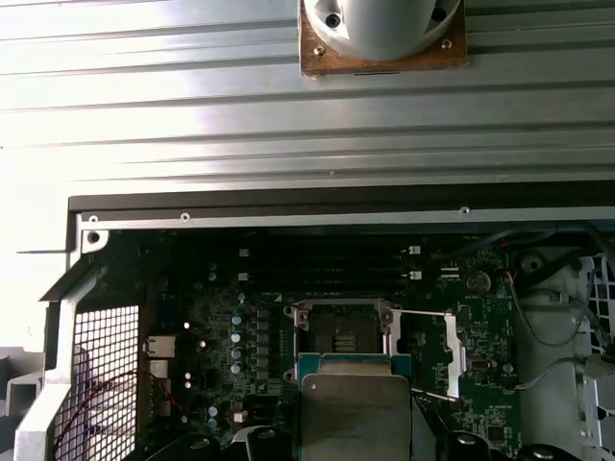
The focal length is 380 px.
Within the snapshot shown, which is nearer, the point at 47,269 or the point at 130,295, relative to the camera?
the point at 47,269

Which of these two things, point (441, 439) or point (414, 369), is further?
point (414, 369)

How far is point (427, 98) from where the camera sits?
0.363 meters

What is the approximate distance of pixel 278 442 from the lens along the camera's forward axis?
0.107m

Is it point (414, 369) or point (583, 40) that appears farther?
point (583, 40)

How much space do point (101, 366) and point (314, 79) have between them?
1.003 ft

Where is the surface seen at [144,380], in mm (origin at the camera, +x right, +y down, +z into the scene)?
(-132, 119, 307)

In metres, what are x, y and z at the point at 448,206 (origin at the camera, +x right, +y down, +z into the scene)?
(0.067, -0.013, 0.183)

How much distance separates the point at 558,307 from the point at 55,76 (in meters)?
0.536

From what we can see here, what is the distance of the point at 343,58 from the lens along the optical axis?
363 mm

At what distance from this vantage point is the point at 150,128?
38.0cm

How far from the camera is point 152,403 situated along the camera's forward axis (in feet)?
1.037

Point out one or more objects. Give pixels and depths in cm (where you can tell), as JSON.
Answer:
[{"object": "cpu", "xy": [354, 416], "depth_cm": 15.0}, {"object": "cover", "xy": [455, 348]}]

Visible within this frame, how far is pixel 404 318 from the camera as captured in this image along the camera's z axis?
0.323 metres

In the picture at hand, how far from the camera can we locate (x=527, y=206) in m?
0.179

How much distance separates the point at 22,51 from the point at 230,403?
0.419 m

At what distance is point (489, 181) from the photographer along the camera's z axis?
0.348 metres

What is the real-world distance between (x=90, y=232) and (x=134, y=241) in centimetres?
4.6
